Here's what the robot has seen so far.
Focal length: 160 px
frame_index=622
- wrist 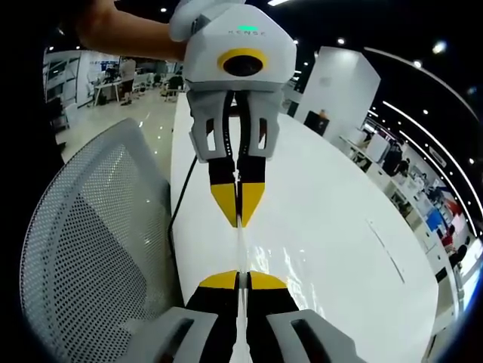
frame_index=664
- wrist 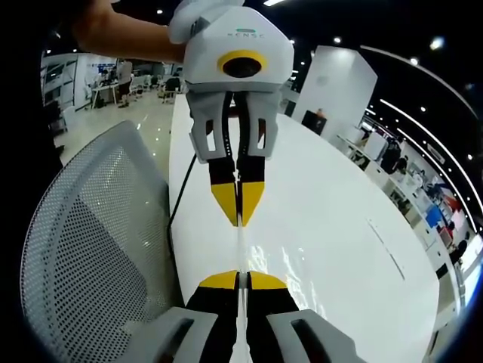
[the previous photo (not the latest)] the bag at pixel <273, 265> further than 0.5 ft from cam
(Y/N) Y.
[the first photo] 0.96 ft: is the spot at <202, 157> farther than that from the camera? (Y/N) N.
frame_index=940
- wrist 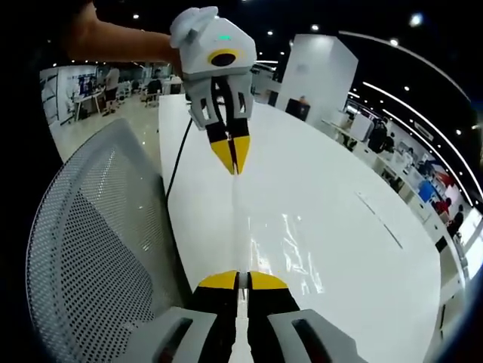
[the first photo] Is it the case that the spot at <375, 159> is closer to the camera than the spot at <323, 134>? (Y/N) Y.
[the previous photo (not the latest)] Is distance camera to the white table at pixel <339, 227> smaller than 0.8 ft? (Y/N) N.
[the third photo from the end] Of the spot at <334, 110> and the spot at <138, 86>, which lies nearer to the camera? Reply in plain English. That would be the spot at <334, 110>.
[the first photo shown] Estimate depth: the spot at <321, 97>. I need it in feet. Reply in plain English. Its depth is about 6.7 ft.
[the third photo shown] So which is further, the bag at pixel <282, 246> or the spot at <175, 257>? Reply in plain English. I think the bag at pixel <282, 246>.
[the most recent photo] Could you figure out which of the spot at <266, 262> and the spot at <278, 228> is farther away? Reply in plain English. The spot at <278, 228> lies farther out.
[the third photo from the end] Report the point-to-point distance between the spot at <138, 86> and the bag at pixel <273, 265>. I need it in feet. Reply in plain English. I'd say 17.7 ft.
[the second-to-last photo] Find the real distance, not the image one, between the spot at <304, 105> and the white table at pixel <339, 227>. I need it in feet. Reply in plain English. Around 8.6 ft.
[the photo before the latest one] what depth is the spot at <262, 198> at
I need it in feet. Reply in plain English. About 1.2 ft.
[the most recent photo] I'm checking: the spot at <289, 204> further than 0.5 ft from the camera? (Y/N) Y.
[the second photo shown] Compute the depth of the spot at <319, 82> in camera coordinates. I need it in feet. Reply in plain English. Depth: 6.3 ft.
